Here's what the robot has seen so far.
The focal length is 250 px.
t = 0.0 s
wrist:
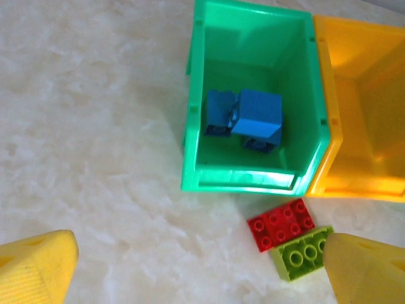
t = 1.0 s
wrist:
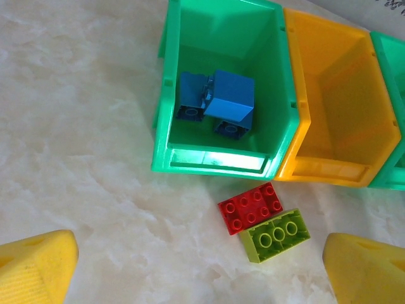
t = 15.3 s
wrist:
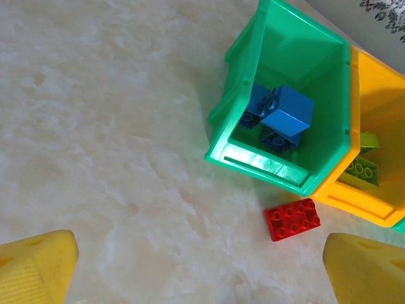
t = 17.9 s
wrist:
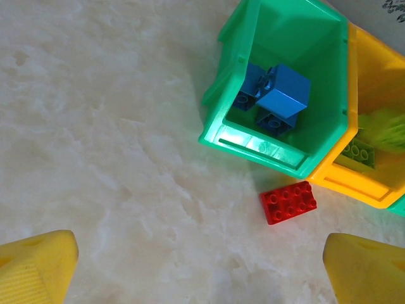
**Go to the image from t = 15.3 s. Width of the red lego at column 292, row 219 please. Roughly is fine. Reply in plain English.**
The red lego at column 292, row 219 is approximately 3 cm in width.

